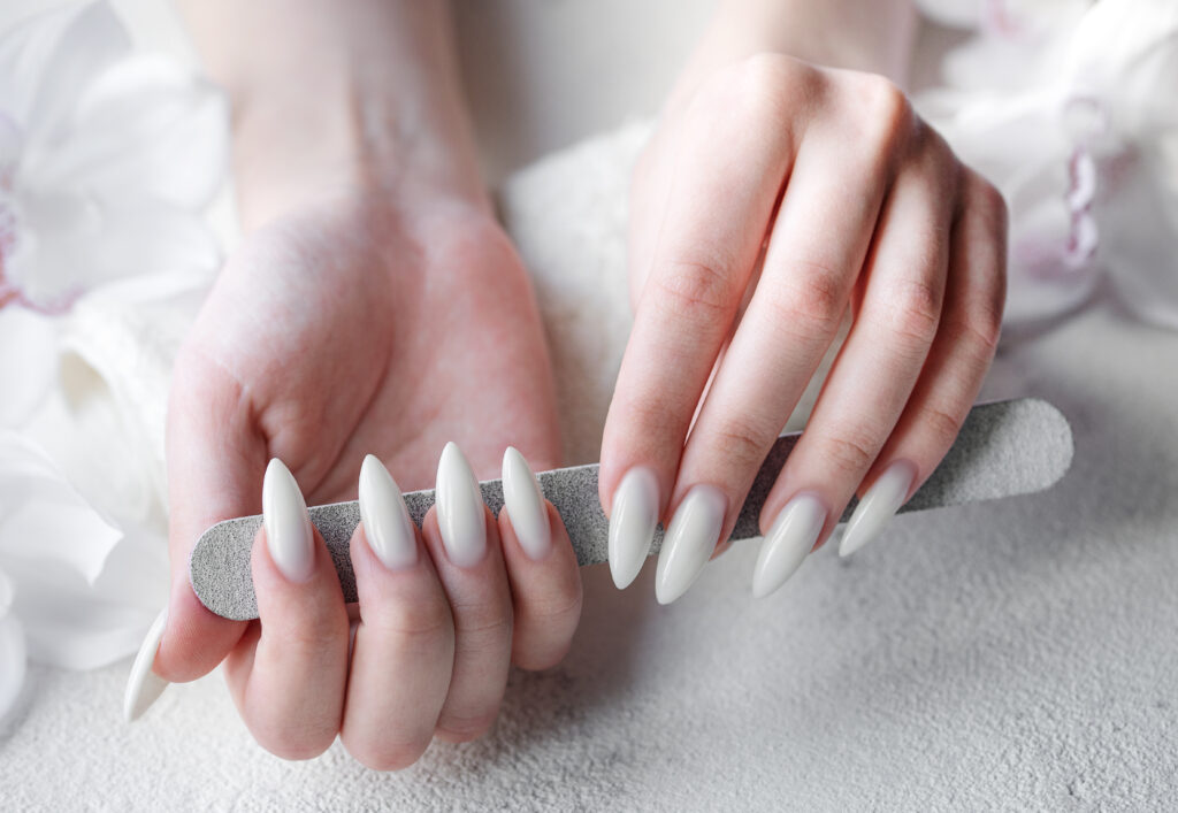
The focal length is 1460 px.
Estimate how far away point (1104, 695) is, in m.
0.291
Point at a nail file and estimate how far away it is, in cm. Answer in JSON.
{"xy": [960, 476], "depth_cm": 29.3}
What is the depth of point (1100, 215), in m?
0.387
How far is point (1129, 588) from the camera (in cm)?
31.5
